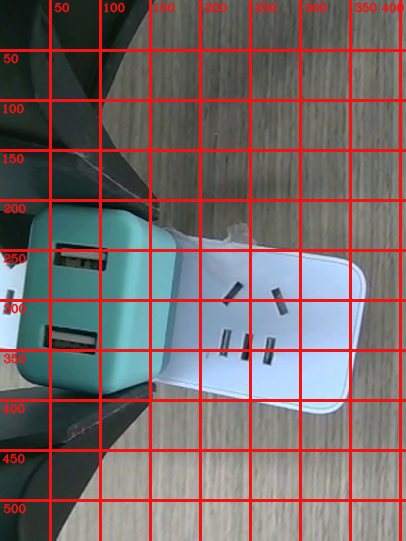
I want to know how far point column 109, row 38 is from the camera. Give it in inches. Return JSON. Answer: {"value_in": 5.4}
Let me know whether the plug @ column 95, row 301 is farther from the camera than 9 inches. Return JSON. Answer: {"value": false}
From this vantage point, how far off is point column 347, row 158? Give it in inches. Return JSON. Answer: {"value_in": 7.4}
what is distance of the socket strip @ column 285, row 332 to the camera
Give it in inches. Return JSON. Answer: {"value_in": 5.9}
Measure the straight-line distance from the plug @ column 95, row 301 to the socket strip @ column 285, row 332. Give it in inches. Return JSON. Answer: {"value_in": 2.3}
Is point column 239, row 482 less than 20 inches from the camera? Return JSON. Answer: {"value": true}
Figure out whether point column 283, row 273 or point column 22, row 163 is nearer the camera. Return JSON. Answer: {"value": "point column 22, row 163"}
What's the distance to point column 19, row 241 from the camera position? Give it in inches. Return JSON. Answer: {"value_in": 6.1}
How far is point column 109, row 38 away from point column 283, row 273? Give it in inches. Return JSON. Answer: {"value_in": 2.9}
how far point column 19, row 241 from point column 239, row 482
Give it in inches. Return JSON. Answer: {"value_in": 4.2}
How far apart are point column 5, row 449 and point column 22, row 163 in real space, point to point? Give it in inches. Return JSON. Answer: {"value_in": 1.7}
